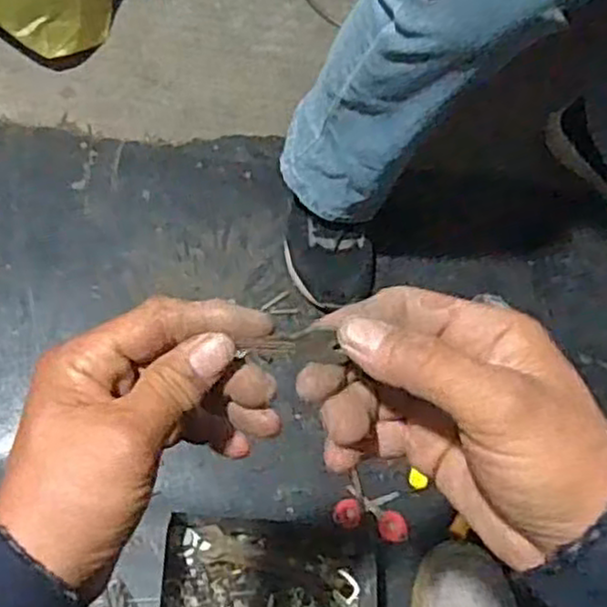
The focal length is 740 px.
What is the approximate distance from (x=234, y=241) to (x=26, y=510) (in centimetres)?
56.9

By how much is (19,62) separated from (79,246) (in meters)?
0.250

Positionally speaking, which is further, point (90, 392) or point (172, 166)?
point (172, 166)

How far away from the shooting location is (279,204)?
820 mm

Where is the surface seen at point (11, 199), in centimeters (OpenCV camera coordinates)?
(-32.0, -11.5, 75.8)

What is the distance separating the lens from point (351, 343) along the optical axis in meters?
0.284

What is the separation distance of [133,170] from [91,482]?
60.2cm

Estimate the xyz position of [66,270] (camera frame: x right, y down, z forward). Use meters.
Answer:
(-0.252, -0.036, 0.745)

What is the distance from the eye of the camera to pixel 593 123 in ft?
2.811

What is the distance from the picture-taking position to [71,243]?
756mm

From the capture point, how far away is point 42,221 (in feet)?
2.486

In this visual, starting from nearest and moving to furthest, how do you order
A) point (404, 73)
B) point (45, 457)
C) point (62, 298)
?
point (45, 457), point (404, 73), point (62, 298)

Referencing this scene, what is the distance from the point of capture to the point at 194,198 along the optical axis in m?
0.807

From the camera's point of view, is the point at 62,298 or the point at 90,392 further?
the point at 62,298

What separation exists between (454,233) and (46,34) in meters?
0.499

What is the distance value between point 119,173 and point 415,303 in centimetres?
56.2

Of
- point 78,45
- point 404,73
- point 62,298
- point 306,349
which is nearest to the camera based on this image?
point 306,349

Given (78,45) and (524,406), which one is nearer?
(524,406)

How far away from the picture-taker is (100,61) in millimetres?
841

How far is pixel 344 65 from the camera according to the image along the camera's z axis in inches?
23.51

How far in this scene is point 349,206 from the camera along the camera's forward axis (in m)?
0.708

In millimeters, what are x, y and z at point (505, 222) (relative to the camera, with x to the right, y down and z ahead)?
(207, -88, 855)

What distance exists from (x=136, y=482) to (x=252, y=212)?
58.2 centimetres
